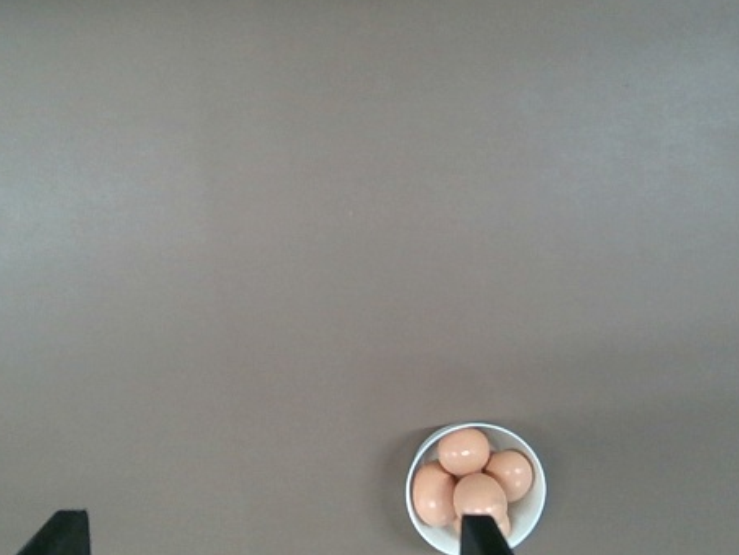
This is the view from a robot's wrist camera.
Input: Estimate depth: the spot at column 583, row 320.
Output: 0.576 m.
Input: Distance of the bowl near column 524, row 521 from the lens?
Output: 0.539 m.
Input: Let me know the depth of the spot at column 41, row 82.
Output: 0.532 m.
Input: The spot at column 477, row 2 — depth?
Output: 0.555 m.
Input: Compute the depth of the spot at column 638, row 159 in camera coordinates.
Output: 0.572 m.
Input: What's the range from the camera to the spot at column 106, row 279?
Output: 0.545 m.
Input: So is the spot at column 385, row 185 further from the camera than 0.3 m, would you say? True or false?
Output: True.
